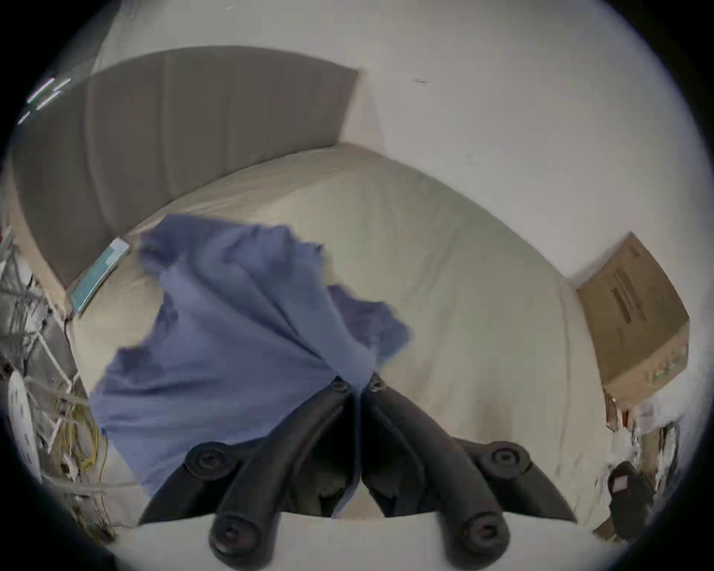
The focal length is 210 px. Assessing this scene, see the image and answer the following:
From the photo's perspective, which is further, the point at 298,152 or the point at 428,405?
the point at 298,152

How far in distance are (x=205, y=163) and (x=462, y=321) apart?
0.664 m

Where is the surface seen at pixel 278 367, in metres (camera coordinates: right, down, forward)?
(-0.088, 0.090, 0.215)

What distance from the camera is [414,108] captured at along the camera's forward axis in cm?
66.6

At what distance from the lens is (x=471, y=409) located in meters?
0.247

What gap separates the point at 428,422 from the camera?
6.3 cm

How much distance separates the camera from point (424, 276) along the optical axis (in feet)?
1.283

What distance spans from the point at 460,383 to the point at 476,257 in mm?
359

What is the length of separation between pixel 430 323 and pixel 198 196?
0.559 m

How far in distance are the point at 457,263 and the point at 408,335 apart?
25.7cm

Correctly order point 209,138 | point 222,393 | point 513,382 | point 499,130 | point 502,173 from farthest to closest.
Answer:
point 502,173 > point 499,130 > point 209,138 > point 513,382 > point 222,393

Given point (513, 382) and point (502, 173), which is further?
point (502, 173)

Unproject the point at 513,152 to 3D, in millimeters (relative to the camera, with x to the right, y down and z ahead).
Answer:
(641, -550, 595)

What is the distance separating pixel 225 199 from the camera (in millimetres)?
382

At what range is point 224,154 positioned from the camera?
0.400 meters

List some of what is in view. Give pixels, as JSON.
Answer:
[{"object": "phone", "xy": [99, 275]}, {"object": "blue shirt", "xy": [231, 329]}]

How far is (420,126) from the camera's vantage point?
28.02 inches

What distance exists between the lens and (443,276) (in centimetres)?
40.6
